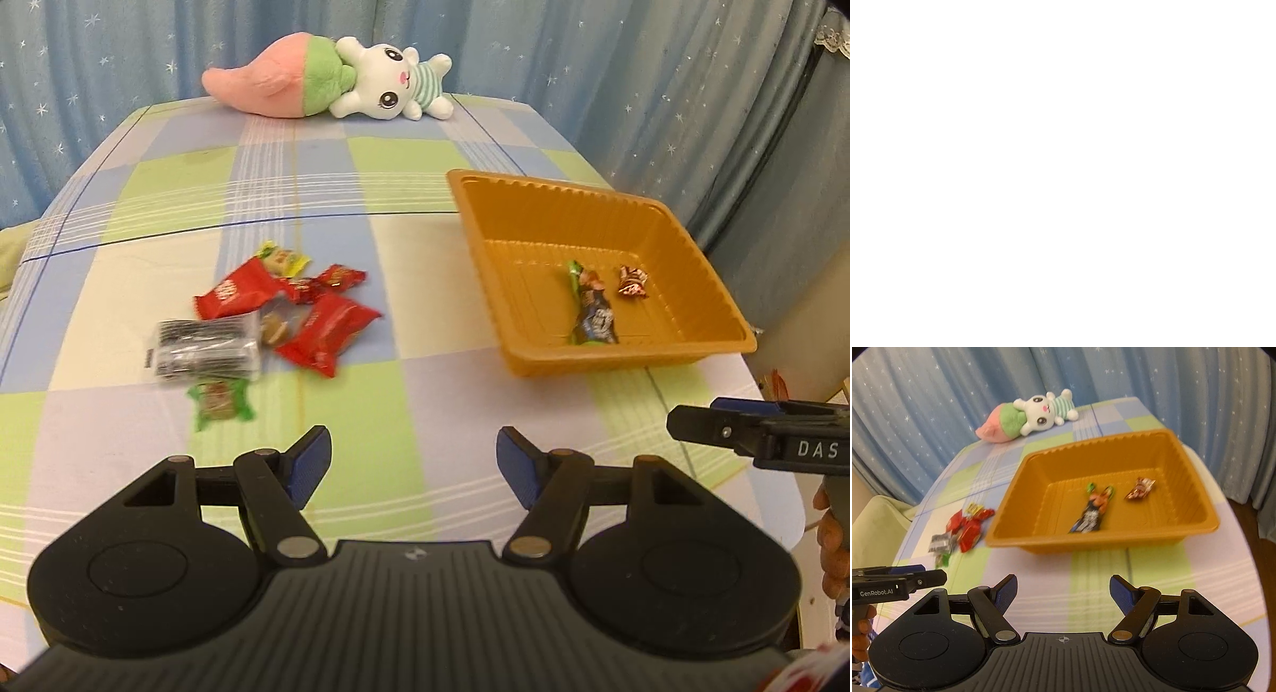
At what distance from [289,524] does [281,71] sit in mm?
540

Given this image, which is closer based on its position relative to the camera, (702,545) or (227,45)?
(702,545)

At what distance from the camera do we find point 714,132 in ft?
2.760

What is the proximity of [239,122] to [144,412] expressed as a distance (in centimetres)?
46.3

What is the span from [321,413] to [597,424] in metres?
0.203

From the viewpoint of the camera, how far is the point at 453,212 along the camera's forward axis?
411 mm

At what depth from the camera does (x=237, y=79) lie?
0.452 m

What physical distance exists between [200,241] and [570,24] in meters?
0.887

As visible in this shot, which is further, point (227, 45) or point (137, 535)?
point (227, 45)

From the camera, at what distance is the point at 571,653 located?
36 mm

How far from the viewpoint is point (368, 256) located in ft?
1.154

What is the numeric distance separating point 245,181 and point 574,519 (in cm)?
45.1

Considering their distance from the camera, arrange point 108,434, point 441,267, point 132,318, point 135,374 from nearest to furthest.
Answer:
point 108,434
point 135,374
point 132,318
point 441,267

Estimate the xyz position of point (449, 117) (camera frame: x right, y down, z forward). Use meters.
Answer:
(0.056, -0.357, 0.577)

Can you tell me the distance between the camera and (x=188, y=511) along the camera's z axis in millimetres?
65

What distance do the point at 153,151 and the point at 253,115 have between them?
16.8 centimetres

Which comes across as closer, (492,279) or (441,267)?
(492,279)

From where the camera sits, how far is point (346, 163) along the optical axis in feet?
1.445

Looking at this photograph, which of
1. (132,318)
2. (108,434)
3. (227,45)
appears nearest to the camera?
(108,434)

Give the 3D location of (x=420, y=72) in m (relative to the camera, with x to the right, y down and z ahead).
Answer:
(0.008, -0.404, 0.511)

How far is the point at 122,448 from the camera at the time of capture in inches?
8.26

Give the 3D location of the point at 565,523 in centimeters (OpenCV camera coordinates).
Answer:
(2.9, 3.5, 6.6)

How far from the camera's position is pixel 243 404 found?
24.7 centimetres
